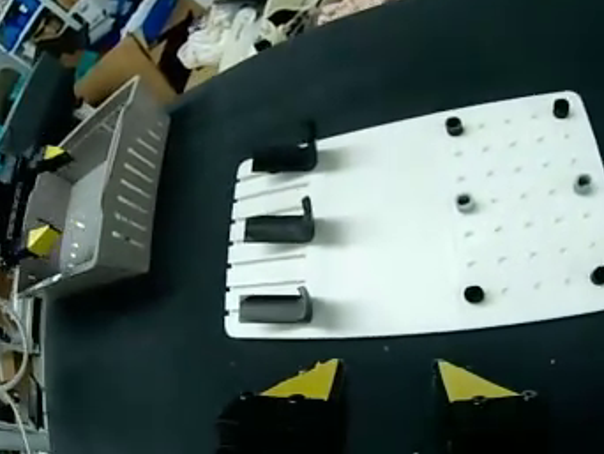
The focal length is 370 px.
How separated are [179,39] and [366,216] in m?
1.884

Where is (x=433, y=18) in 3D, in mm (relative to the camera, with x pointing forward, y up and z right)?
(303, 204, 117)

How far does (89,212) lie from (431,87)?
54.2 cm

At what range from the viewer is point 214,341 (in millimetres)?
317

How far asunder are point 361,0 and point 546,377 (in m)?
0.686

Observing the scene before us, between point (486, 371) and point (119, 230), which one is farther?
point (119, 230)

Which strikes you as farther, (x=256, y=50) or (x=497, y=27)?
(x=256, y=50)

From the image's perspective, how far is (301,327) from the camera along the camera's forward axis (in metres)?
0.268

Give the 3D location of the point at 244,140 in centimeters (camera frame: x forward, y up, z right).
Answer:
(37.7, 8.8, -6.1)

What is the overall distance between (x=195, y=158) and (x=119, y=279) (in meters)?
0.177

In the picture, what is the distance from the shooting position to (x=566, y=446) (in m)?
0.154

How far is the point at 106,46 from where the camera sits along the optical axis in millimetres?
2892

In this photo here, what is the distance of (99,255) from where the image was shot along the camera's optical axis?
337 mm

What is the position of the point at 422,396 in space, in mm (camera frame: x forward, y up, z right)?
(214, -111, 73)

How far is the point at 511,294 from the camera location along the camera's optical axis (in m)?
0.196

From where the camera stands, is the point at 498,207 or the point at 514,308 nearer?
the point at 514,308

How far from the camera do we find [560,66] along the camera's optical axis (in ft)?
0.731

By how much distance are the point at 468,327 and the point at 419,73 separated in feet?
0.703

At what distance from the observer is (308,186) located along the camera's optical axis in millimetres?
302

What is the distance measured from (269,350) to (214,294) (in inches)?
3.17

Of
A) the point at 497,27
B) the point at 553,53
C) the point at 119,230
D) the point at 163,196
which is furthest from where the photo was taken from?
the point at 163,196

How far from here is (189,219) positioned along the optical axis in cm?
38.4

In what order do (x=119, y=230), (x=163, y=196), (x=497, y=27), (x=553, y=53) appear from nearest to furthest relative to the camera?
1. (x=553, y=53)
2. (x=497, y=27)
3. (x=119, y=230)
4. (x=163, y=196)
